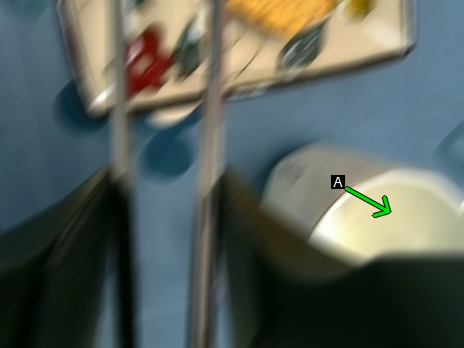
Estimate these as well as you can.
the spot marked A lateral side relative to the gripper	right
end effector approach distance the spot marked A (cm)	4.0
